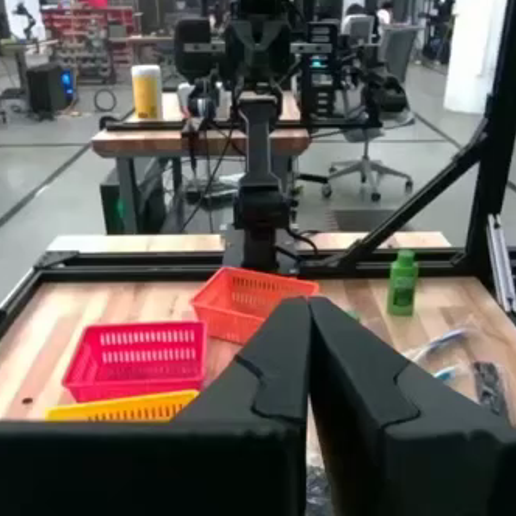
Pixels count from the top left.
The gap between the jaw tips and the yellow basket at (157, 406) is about 44.3 cm.
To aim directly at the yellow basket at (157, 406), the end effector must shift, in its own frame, down.
